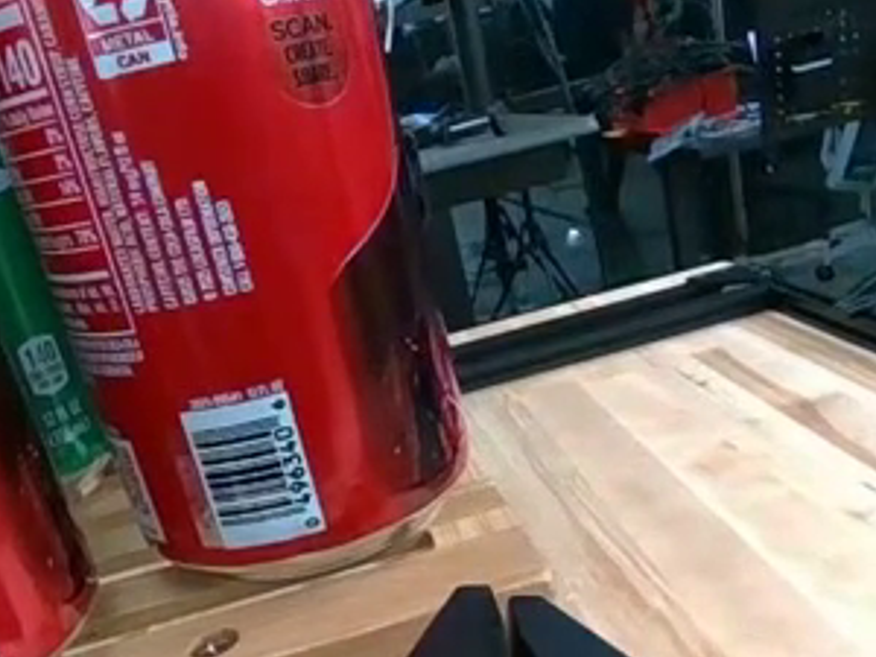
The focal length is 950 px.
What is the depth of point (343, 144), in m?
0.146
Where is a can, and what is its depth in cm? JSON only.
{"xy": [176, 59], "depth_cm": 13.5}
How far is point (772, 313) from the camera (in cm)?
77.2
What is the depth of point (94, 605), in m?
0.171
